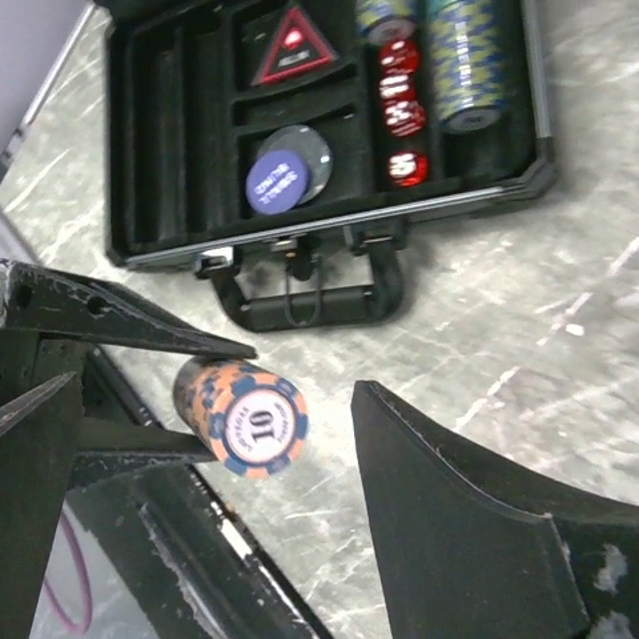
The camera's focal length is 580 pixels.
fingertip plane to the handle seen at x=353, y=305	17.1cm
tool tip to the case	37.0cm
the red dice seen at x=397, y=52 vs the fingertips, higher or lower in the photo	higher
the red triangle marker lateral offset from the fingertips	5.0cm right
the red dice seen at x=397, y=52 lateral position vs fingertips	10.9cm right
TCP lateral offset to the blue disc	3.5cm right
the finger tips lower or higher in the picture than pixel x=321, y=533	higher
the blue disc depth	41.9cm
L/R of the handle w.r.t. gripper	right
